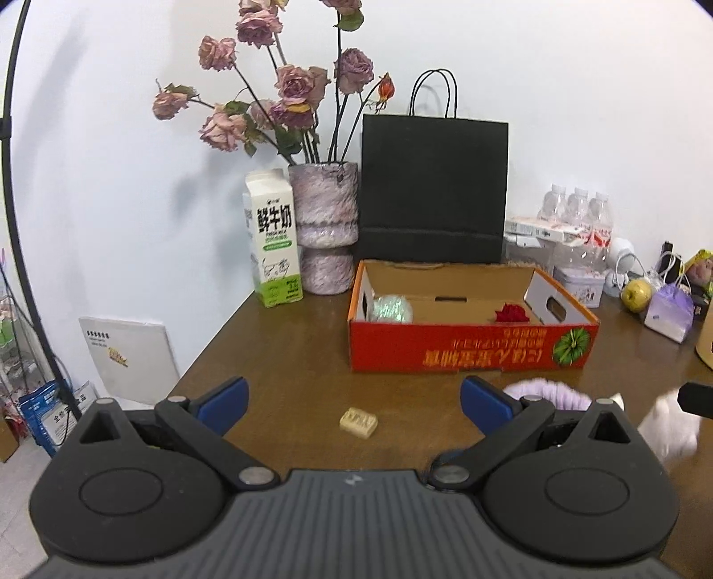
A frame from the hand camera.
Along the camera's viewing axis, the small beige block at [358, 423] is 30.2 centimeters out.
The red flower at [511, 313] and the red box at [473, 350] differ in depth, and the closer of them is the red box.
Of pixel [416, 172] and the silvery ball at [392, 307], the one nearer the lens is the silvery ball at [392, 307].
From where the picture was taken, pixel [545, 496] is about 4.6 centimeters away.
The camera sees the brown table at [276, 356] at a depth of 42.9 centimeters.
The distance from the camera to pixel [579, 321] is 38.7 centimeters.
